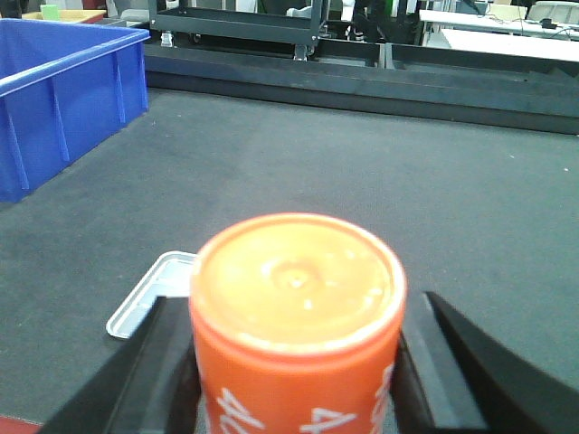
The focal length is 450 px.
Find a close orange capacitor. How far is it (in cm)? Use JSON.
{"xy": [298, 308], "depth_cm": 8.4}
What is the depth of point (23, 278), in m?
0.53
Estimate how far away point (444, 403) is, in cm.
9.6
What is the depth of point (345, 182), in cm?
78.3
